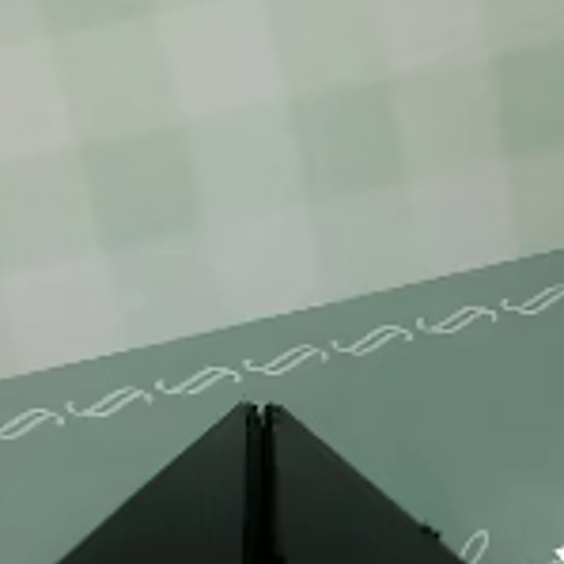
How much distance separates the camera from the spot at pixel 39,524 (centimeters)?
approximately 35.0 centimeters
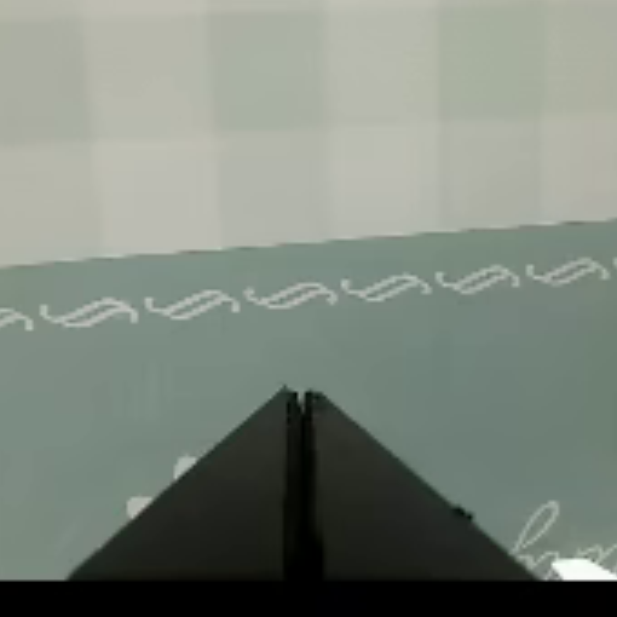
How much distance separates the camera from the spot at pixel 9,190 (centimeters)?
approximately 28.2 centimeters
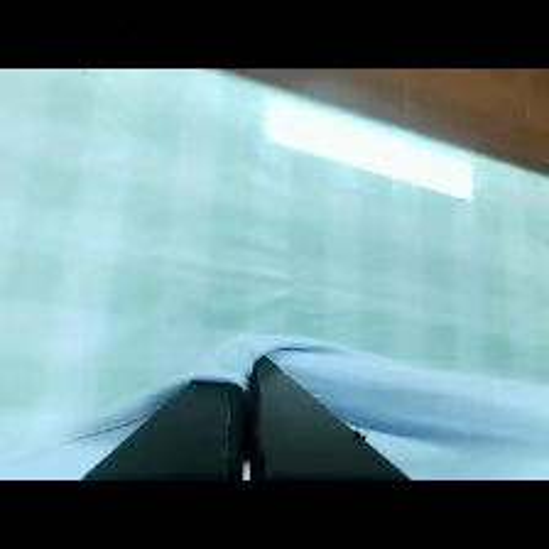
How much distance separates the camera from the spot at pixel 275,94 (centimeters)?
approximately 56.7 centimeters
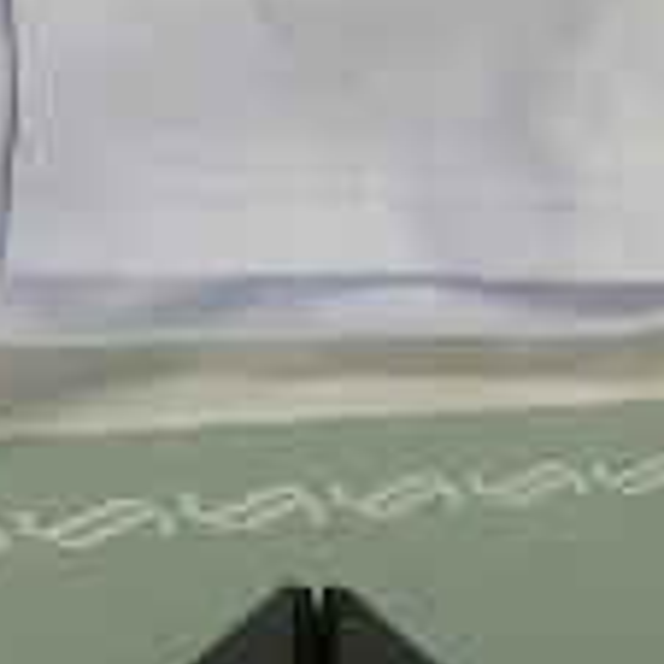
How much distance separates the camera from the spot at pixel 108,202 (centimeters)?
approximately 28.5 centimeters
